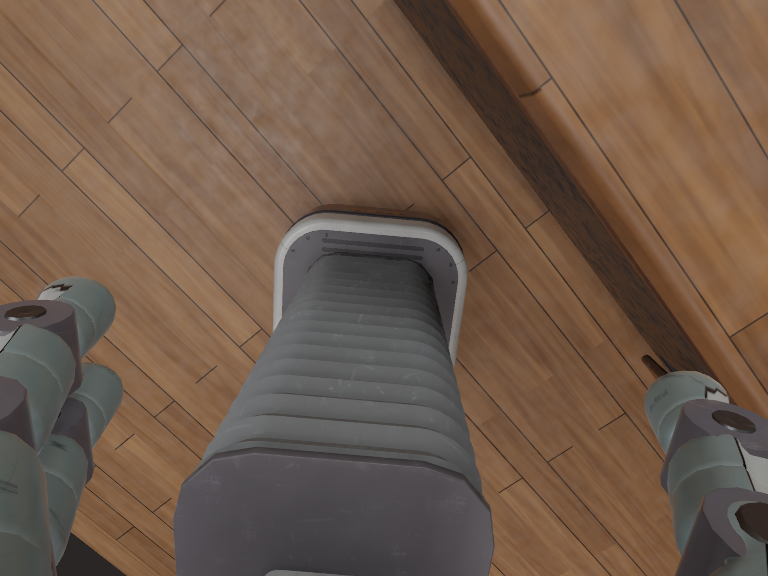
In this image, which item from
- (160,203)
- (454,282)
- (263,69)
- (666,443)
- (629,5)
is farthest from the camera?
(160,203)

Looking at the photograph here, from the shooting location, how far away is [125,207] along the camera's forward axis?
143.1cm

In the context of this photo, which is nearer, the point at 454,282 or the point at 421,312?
the point at 421,312

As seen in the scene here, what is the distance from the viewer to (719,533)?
0.233ft

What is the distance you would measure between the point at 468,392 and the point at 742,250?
3.757 feet

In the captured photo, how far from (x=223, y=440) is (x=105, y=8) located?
49.72 inches

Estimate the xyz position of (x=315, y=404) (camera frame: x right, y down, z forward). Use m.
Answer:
(-0.078, 0.132, 0.567)

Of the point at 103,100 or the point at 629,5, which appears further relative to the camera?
the point at 103,100

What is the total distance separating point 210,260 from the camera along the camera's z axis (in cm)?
147.7

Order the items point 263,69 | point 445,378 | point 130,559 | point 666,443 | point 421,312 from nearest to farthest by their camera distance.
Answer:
point 666,443 → point 445,378 → point 421,312 → point 263,69 → point 130,559

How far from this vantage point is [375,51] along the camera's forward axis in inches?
50.73

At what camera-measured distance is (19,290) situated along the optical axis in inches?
59.82

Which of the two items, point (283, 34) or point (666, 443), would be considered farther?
point (283, 34)

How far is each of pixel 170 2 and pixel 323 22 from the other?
388 millimetres

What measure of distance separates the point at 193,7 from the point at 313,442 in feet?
4.004

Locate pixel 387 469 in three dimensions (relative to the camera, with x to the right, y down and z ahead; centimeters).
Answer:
(0.3, 17.0, 46.9)

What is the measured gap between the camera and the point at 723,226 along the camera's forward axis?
20.26 inches

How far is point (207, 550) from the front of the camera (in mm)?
504

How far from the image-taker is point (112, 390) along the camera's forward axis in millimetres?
124

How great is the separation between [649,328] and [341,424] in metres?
0.930

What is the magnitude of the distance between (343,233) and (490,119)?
417mm

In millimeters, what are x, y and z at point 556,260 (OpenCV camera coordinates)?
(501, -80, 1455)

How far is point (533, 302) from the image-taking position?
1498mm
